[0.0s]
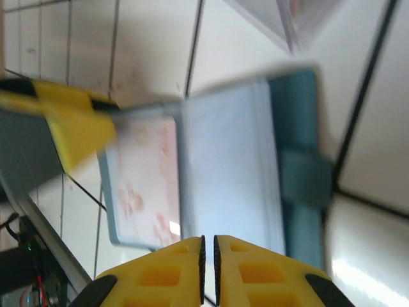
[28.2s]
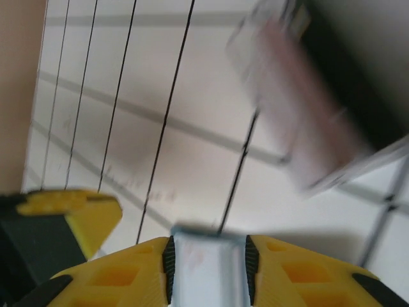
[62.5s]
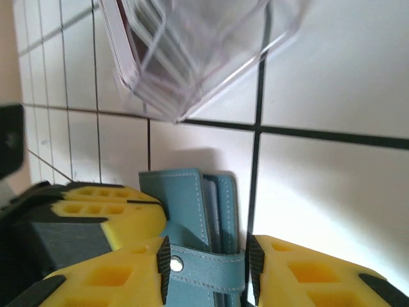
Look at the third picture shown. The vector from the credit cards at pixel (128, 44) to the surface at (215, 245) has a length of 111 mm.
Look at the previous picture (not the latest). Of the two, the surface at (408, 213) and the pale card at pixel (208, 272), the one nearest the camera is the surface at (408, 213).
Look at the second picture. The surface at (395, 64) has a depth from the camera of 96 mm.
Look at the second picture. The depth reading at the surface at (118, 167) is 316 mm.
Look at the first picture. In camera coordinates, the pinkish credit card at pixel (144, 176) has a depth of 177 mm.
